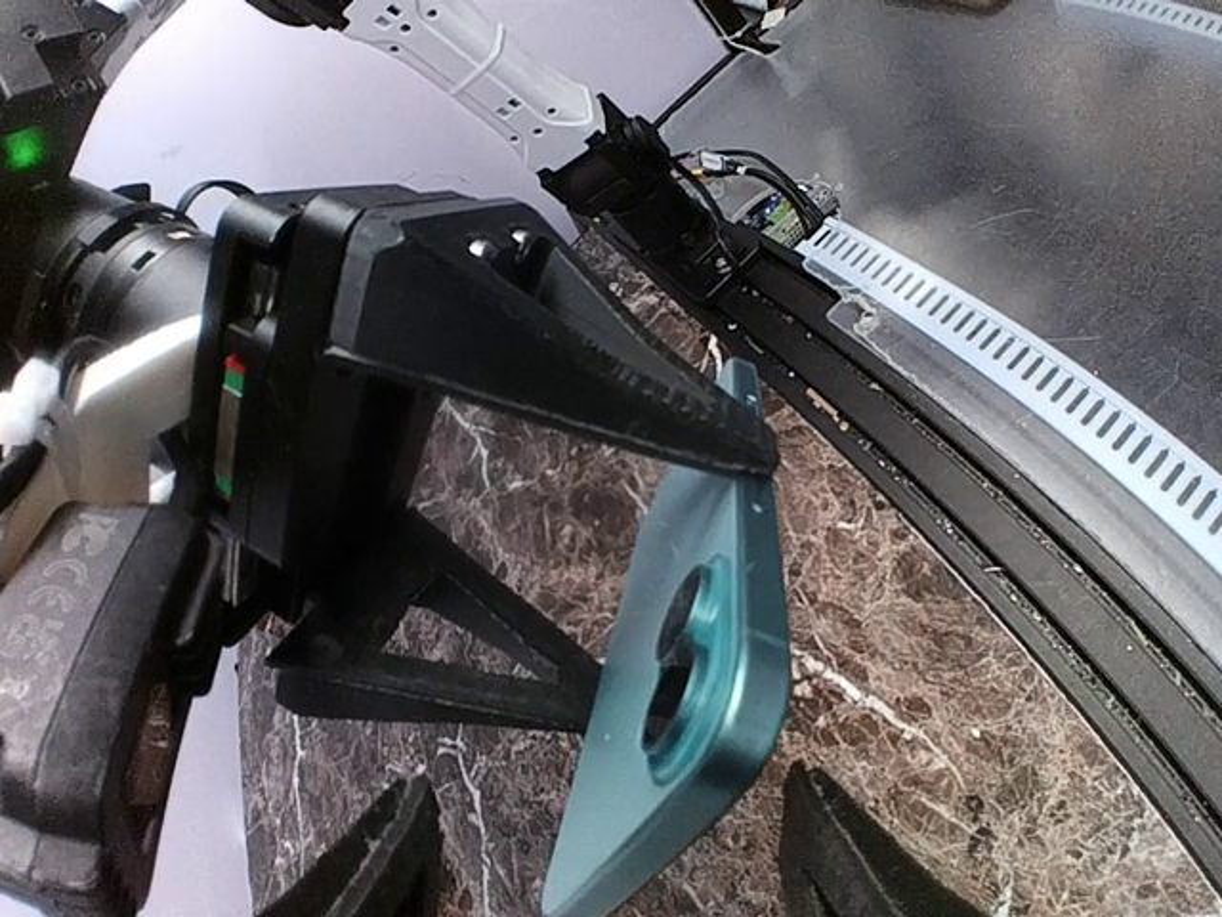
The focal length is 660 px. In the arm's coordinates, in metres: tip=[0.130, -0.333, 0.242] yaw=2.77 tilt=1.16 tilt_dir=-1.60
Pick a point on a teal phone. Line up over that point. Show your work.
Teal phone: at (694, 688)
Spot straight below the gripper: (611, 808)
Offset right in the picture: about 0.025 m
Offset up in the picture: about 0.012 m
Picture right, in the arm's axes = (cos(yaw), sin(yaw)) = (cos(2.77), sin(2.77)) = (-0.932, 0.363)
Picture up, in the arm's axes = (-sin(yaw), cos(yaw)) = (-0.363, -0.932)
Move = offset right * picture right + offset up * picture up = 0.025 * (-0.932, 0.363) + 0.012 * (-0.363, -0.932) = (-0.028, -0.002) m
New position = tip + move = (0.130, -0.333) + (-0.028, -0.002) = (0.102, -0.335) m
Length of the move = sqrt((-0.028)^2 + (-0.002)^2) = 0.028 m
Lined up before the move (within 0.02 m)? 0.028 >= 0.02, so no
